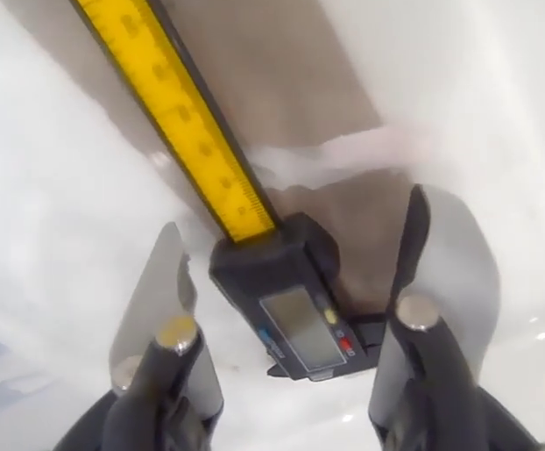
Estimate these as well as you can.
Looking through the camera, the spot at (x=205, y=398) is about 9 centimeters away.
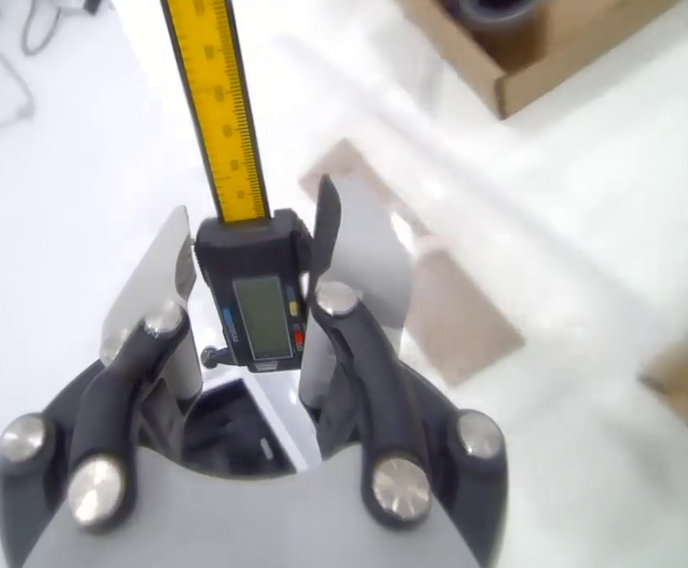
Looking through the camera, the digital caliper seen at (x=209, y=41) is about 8 centimeters away.
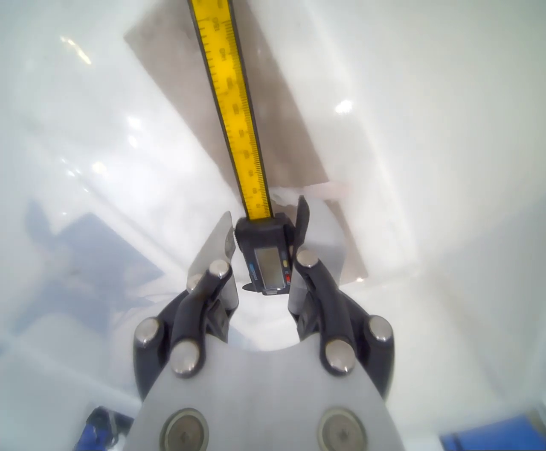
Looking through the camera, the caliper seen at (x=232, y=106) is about 9 centimeters away.
